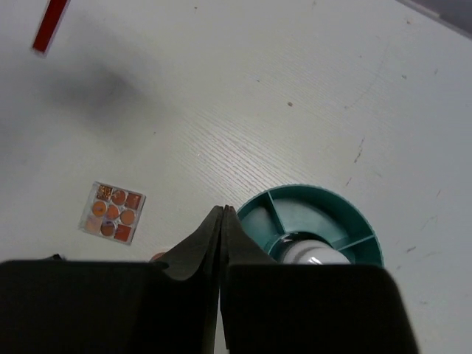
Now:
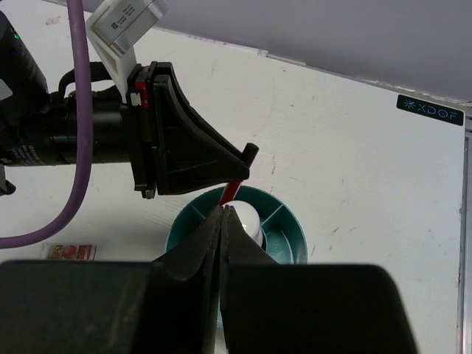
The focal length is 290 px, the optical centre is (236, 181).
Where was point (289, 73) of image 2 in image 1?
[413, 28]
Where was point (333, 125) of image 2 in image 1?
[450, 116]
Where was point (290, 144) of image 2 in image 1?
[386, 129]
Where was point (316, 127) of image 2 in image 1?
[426, 114]
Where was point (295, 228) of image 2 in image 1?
[375, 257]
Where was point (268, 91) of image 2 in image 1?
[378, 50]
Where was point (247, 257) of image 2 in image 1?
on the gripper
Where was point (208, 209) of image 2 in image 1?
[276, 202]
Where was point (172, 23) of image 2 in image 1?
out of view
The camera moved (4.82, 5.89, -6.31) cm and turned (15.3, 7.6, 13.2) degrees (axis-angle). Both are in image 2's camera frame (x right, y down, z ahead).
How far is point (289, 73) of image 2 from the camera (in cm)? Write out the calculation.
In image 1: (413, 28)
Lens distortion: small
Without the rotation = (413, 28) rotated by (-15.3, -7.6, -13.2) degrees = (325, 96)
Parallax in x = 325 − 289 = 36 px
Pixels from centre = 325 − 236 = 89 px
Depth = (focal length × move right − pixels from centre × move ahead) / parallax = (290 × 4.82 − 89 × (-6.31)) / 36 = (1397.8 − (-561.59)) / 36 = 1959.39 / 36 = 54.4 cm
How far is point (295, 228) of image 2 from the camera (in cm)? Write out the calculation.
In image 1: (375, 257)
Lens distortion: small
Without the rotation = (375, 257) rotated by (-15.3, -7.6, -13.2) degrees = (364, 307)
Parallax in y = 307 − 228 = 79 px
Pixels from centre = 307 − 181 = 126 px
Depth = (focal length × move down − pixels from centre × move ahead) / parallax = (290 × 5.89 − 126 × (-6.31)) / 79 = (1708.1 − (-795.06)) / 79 = 2503.16 / 79 = 31.7 cm
